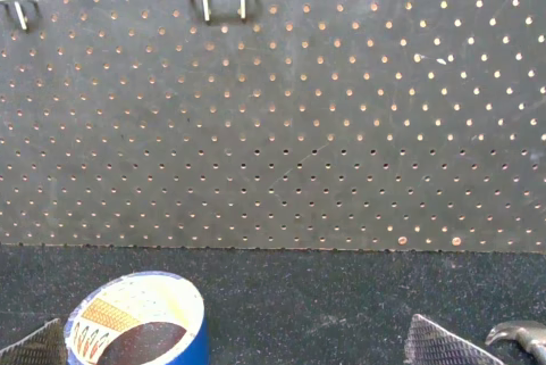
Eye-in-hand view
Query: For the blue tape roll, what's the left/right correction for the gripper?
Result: Roughly 3.1 inches to the left.
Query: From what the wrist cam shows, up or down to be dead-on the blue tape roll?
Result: Camera frame says down.
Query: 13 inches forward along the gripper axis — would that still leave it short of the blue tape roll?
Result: No.
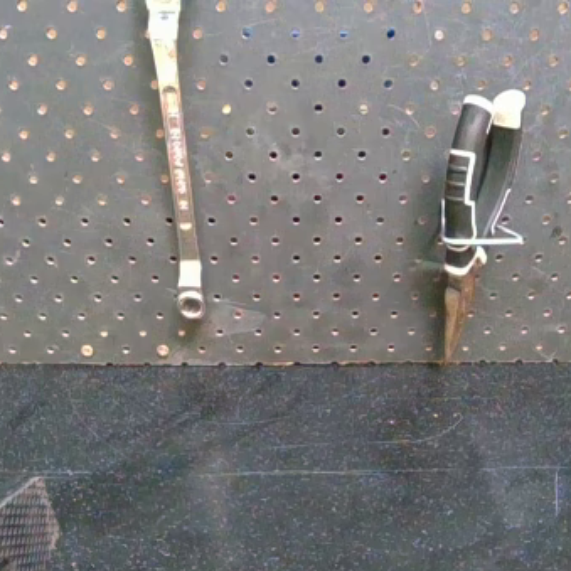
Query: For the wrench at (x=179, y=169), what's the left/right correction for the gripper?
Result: Roughly 3.4 inches to the left.
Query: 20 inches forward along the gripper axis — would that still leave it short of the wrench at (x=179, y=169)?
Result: No.
